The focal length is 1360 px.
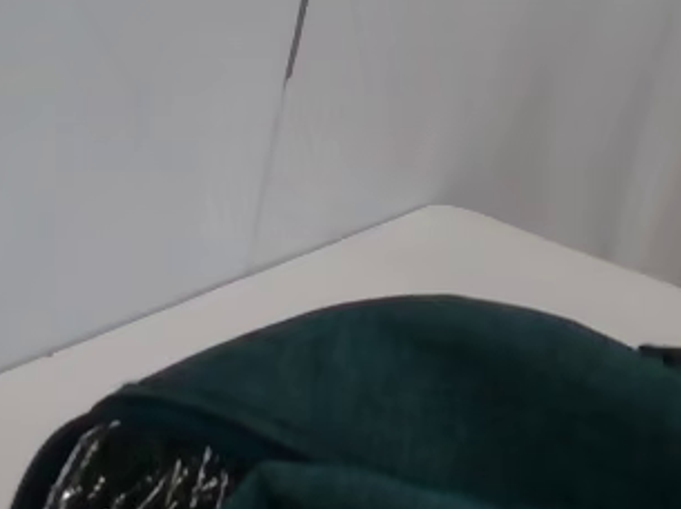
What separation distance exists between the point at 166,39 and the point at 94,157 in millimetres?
51

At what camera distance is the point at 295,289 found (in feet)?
2.091

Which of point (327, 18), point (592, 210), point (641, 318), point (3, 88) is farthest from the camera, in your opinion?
point (592, 210)

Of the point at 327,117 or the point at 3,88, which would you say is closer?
the point at 3,88

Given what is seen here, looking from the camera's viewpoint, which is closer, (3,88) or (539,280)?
(3,88)

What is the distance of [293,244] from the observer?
2.161 ft

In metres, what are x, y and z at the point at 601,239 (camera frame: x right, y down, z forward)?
(0.220, -0.012, 1.135)

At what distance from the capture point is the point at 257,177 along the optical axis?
0.601 metres

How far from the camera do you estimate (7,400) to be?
48.9 centimetres

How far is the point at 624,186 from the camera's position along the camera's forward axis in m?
1.137

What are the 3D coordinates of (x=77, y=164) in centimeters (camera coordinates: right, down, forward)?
(-9.2, -3.2, 49.0)

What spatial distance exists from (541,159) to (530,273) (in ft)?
0.609

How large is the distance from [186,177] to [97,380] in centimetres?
9.0

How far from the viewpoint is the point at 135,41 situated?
49.2 centimetres

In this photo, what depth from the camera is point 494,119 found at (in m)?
0.813

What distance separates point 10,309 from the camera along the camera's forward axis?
0.491m

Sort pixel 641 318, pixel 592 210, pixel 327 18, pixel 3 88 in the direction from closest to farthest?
pixel 3 88
pixel 327 18
pixel 641 318
pixel 592 210

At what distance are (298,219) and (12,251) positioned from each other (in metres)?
0.195

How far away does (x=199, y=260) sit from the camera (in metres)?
0.588

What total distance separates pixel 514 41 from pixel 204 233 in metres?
0.292

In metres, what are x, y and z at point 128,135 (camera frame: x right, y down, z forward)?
(-0.077, -0.044, 0.510)

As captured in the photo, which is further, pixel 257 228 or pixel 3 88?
pixel 257 228

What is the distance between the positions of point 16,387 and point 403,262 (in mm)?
257
